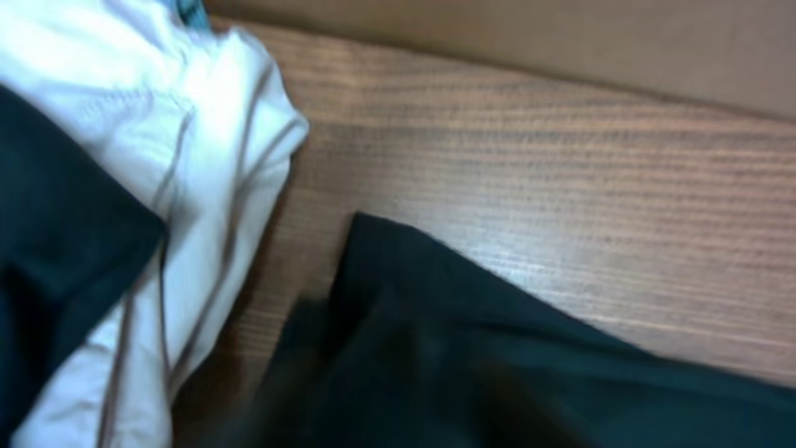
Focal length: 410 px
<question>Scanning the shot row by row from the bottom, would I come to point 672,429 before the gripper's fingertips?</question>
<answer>yes</answer>
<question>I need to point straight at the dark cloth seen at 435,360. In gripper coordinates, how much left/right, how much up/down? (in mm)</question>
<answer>right: 18 millimetres, then down: 69 millimetres</answer>
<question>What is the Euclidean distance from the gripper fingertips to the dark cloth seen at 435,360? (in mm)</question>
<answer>101 millimetres</answer>
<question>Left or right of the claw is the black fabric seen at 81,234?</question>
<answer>left</answer>
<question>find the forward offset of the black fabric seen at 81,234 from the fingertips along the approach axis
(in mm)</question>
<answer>17 millimetres</answer>
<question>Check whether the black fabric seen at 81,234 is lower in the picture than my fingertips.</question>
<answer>no</answer>
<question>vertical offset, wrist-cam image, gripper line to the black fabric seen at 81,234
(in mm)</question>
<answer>up: 26 millimetres</answer>
